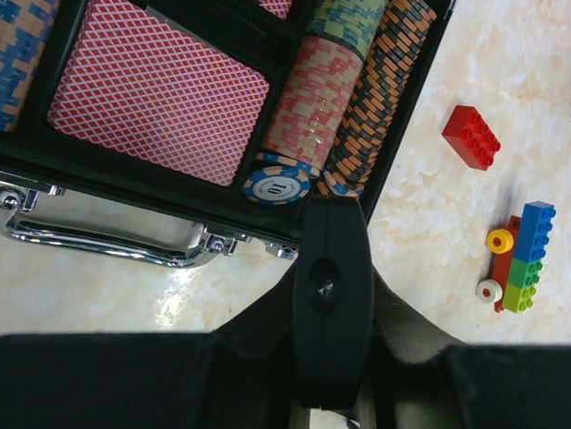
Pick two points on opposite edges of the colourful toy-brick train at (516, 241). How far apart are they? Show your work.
Real size: about 13.1 cm
Edge pixels: (500, 311), (526, 204)
Apparent size = sqrt((526 - 500)^2 + (311 - 204)^2) = 110 px
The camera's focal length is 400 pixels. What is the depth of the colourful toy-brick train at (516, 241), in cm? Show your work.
Distance = focal length * real size / apparent size = 400 * 13.1 / 110 = 47.6 cm
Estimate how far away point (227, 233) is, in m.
0.216
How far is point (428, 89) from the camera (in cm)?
33.5
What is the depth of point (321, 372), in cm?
7.8
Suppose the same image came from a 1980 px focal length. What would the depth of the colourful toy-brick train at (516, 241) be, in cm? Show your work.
Distance = focal length * real size / apparent size = 1980 * 13.1 / 110 = 235.8 cm
